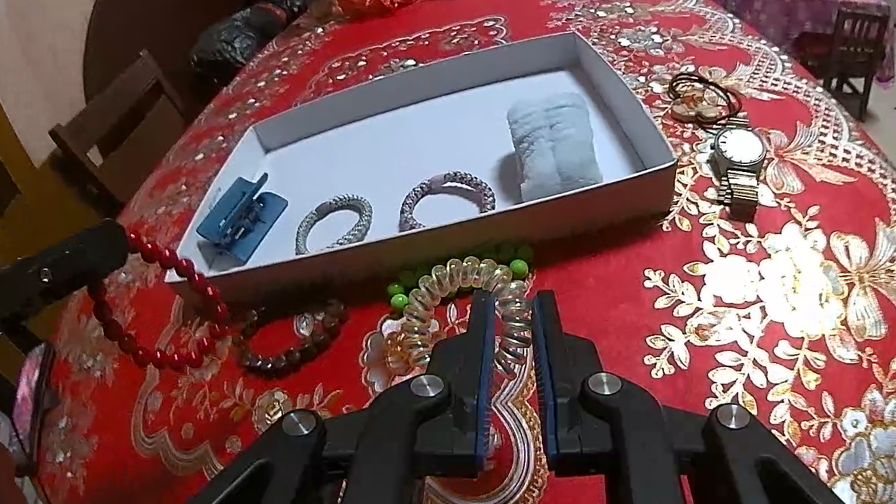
Starting at the pale blue scrunchie at 555,145 and applying the offset to the metal wristwatch at 741,158 twice, on which side of the metal wristwatch at 741,158 do you land, right or left?
=> right
Viewed from the camera, which direction does the charm at 704,101 move if it trades places with the pale blue scrunchie at 555,145: right or left?
=> left
If the camera were level and pointing due north, would the charm at 704,101 be toward the west or east?
=> east
